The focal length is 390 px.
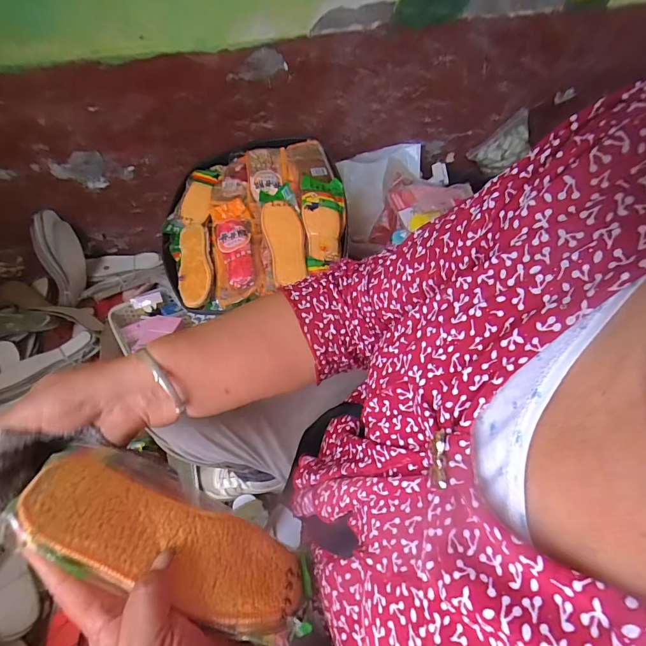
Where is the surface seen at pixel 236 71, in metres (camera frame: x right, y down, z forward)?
(-0.197, -0.571, 0.873)

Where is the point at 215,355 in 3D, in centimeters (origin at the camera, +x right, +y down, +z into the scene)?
(-8.5, 2.6, 30.3)

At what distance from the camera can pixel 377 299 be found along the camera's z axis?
1.074 feet

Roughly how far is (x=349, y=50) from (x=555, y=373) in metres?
0.985

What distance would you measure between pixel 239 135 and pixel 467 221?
905mm

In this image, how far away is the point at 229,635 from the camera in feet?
0.827

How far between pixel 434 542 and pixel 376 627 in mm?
70

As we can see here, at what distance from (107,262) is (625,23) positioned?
1658mm

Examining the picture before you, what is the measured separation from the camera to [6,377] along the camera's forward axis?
2.926ft

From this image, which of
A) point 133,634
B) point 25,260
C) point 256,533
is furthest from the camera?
point 25,260

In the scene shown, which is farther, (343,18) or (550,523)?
(343,18)

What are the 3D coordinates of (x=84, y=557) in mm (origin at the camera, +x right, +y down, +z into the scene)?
(-142, 139, 229)

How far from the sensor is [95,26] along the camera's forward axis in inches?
30.72

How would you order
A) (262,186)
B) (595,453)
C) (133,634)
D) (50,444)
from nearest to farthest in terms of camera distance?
(595,453) < (133,634) < (50,444) < (262,186)

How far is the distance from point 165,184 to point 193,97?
241 millimetres

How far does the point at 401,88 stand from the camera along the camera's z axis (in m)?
1.036

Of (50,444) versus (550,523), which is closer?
(550,523)

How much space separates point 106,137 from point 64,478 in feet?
2.938

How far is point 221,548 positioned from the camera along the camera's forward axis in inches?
11.17

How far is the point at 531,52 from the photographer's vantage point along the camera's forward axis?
1.103 m

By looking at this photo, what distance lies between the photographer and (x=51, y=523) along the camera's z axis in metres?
0.225

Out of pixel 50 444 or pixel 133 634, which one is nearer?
pixel 133 634

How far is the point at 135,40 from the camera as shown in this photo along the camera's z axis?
2.607 feet
